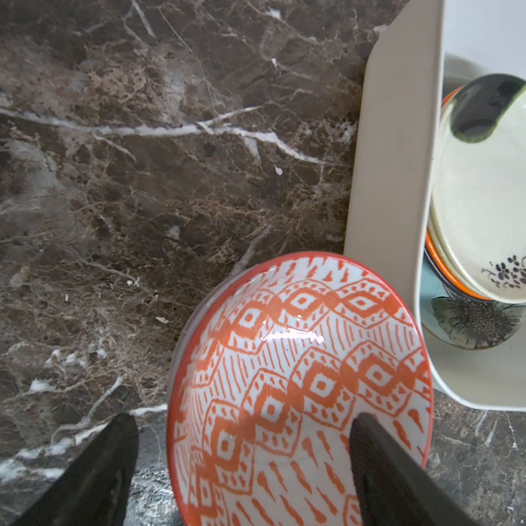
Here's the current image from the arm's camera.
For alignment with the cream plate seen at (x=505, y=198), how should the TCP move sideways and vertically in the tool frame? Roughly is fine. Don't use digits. right: two hundred seven millimetres; up: twenty-seven millimetres
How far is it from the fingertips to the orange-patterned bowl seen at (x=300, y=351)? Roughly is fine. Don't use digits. seventy-eight millimetres
